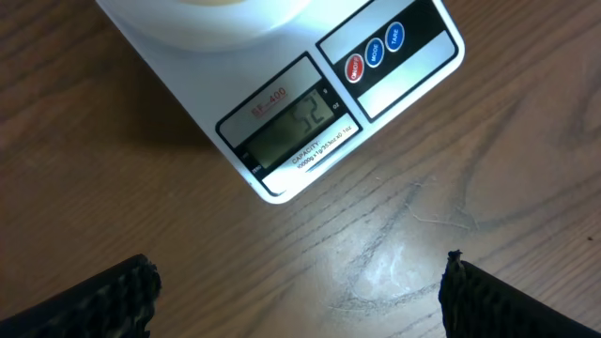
[request] Give me a length estimate for the display. No need to be exact. Spell it out.
[reply] Fifty-two millimetres
[request] What's the grasp width for the display? No need to be exact. Spell it out.
[reply] Twenty-one millimetres
[request] From the display seen at (x=293, y=130), how far is the scale seen at (x=297, y=88)? No need to be exact. Spell it out.
[reply] Twenty-four millimetres
